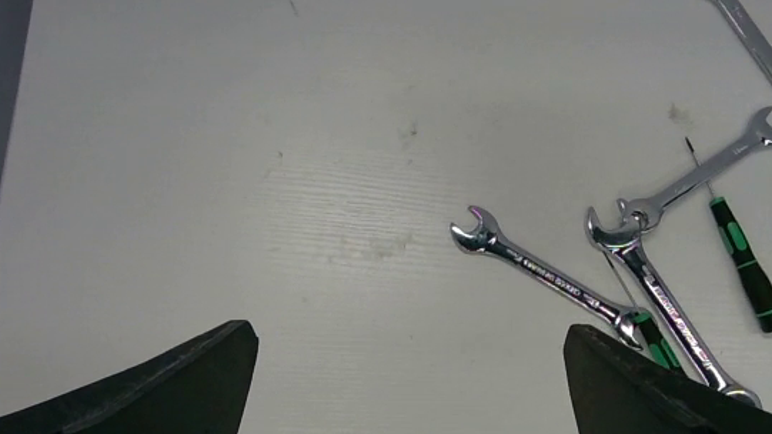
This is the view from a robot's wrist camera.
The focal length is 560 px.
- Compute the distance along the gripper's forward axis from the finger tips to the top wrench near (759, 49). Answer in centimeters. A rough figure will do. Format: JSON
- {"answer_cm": 31}
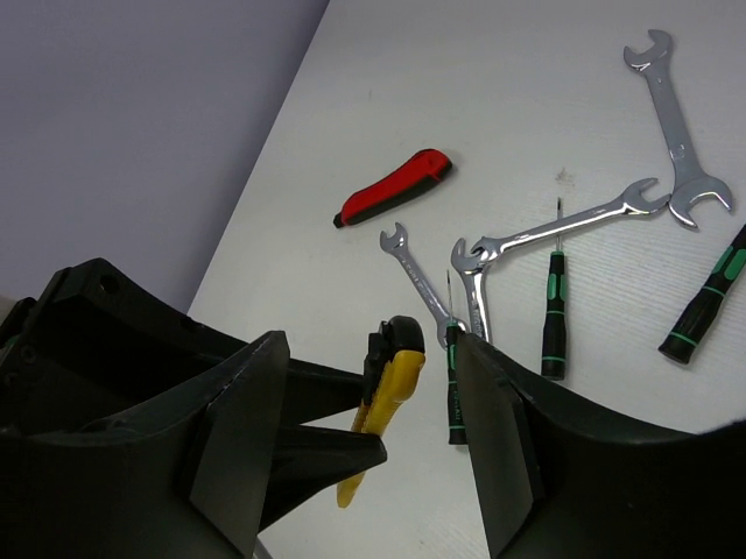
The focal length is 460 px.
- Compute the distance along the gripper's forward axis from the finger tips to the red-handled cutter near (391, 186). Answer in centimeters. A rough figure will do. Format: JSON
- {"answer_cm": 30}
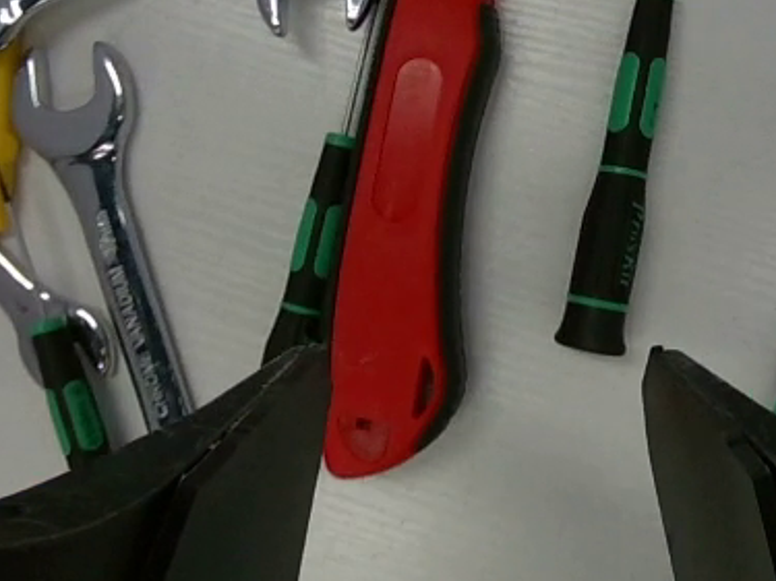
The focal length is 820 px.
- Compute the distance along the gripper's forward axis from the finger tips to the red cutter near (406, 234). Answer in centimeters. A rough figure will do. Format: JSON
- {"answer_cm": 6}
